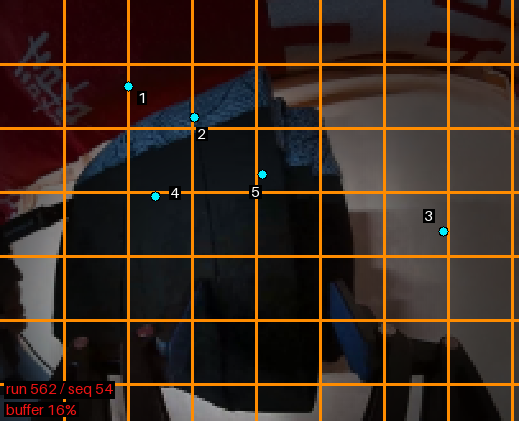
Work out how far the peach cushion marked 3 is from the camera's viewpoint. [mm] 131
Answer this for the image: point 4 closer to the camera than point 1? Yes
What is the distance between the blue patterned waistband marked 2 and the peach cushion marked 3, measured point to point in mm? 182
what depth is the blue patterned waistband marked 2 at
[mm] 125
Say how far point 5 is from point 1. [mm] 180
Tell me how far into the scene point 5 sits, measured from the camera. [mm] 112
